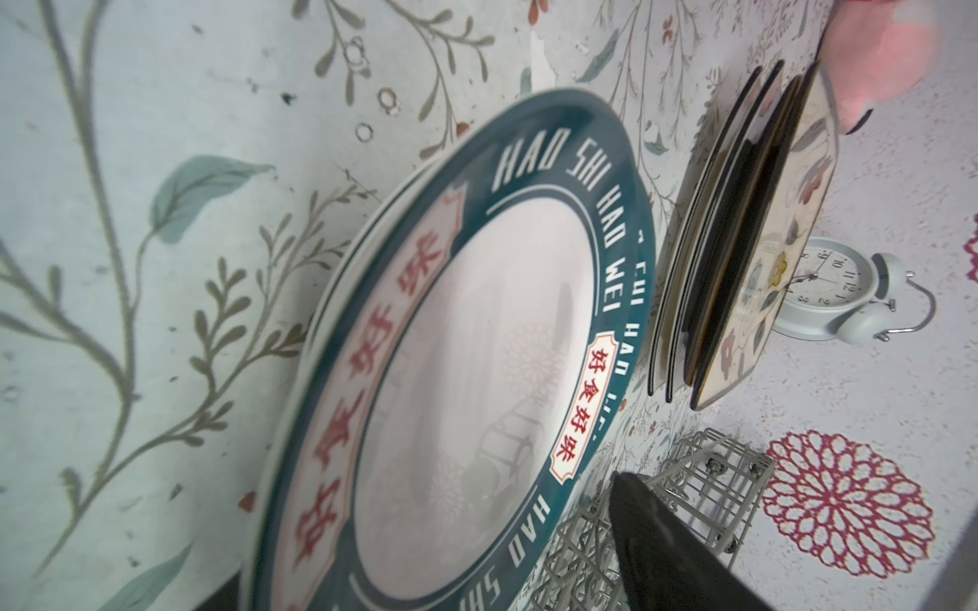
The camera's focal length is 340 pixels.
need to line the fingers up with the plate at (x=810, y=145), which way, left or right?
right
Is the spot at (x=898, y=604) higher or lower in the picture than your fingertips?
lower
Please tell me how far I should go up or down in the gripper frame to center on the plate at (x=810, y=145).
up by 0.068m
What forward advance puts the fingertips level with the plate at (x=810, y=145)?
0.206m
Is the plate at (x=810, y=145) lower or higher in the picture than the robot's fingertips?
higher
